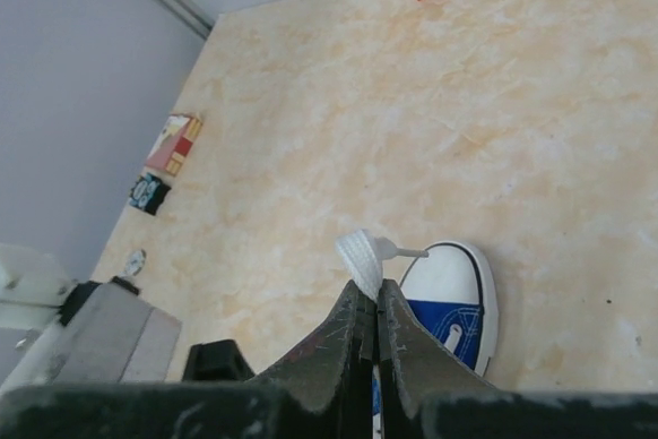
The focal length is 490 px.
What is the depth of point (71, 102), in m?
0.732
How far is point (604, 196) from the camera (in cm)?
37.3
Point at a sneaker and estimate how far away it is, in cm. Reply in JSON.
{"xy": [446, 282], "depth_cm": 36.5}
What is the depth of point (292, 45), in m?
0.688
